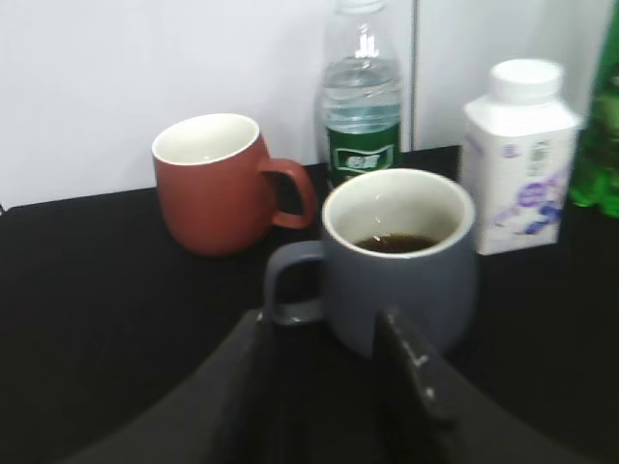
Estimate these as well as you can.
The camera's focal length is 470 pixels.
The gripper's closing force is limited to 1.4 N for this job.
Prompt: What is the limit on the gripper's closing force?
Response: 1.4 N

Prompt: Which of the two, the surface at <603, 425> or the surface at <541, 114>, is further from the camera?
Response: surface at <541, 114>

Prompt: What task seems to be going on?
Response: The gripper seems to be reaching toward the drinkware on the dark surface, perhaps to pick up a mug.

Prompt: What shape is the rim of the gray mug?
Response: The rim is round.

Prompt: Judging by depth only, is the gray cup at <401, 272> nearer to the viewer than the surface at <457, 335>? Yes or no?
Response: yes

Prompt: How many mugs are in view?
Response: Two mugs.

Prompt: Estimate the distance between the camera and the surface at <207, 226>. Answer in cm. A rough figure will do. Leave out the unit.
Response: 33

